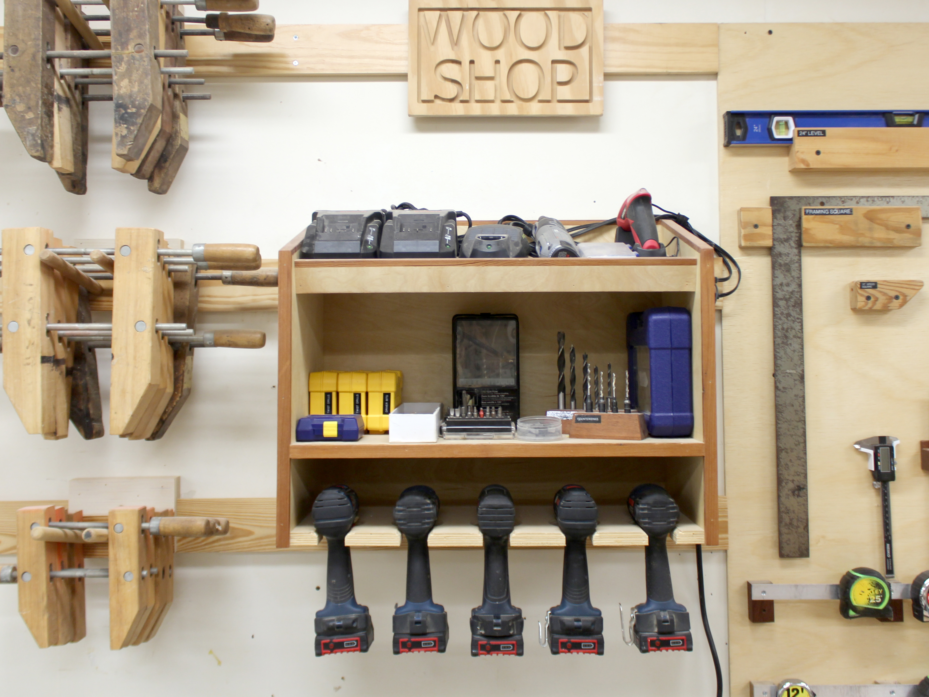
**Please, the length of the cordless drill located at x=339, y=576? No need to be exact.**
roughly 23 cm

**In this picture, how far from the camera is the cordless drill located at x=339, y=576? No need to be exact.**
roughly 103 cm

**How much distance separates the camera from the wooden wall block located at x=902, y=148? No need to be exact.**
roughly 122 cm

